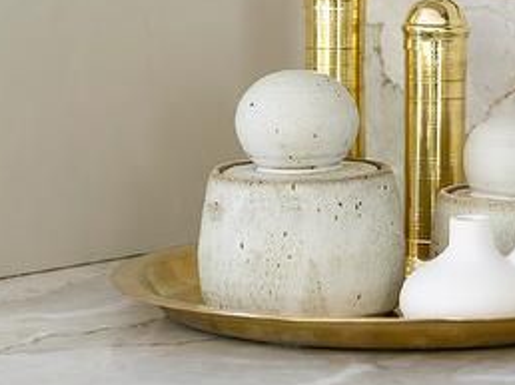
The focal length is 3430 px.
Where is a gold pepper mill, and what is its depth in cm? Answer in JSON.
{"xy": [440, 98], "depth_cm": 248.6}
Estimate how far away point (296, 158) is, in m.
2.347
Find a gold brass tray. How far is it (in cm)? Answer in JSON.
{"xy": [396, 332], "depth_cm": 226.8}
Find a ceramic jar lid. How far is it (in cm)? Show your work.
Pixel: (296, 120)
Opposite edges: (234, 124), (358, 118)
Size in the image = sqrt((358 - 234)**2 + (124 - 118)**2) = 124 px
Real size ~ 8.5 cm
Depth = focal length * real size / size in the image = 3430 * 8.5 / 124 = 235.1 cm
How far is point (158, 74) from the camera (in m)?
2.659
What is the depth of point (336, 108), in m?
2.368
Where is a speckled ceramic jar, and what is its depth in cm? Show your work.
Pixel: (302, 240)
Opposite edges: (200, 240), (404, 242)
Size in the image = sqrt((404 - 200)**2 + (242 - 240)**2) = 204 px
Real size ~ 13.8 cm
Depth = focal length * real size / size in the image = 3430 * 13.8 / 204 = 232.0 cm
